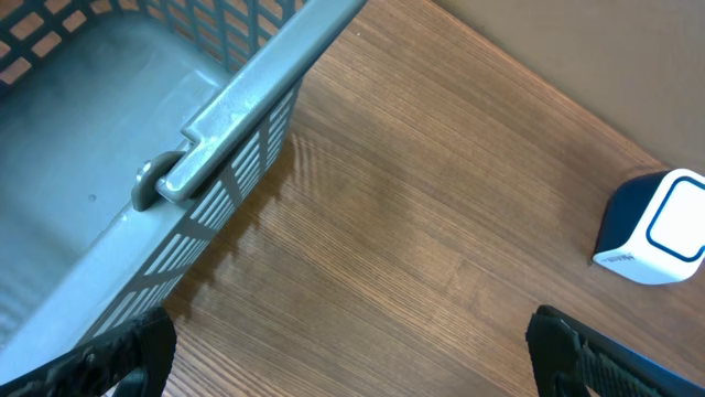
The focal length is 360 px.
the point at 260,268 depth (from camera) = 38 cm
the point at 430,142 z-depth = 44 cm
the point at 165,63 / the point at 64,229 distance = 19 cm
estimated 3D distance, the point at 260,268 to the point at 255,103 = 29 cm
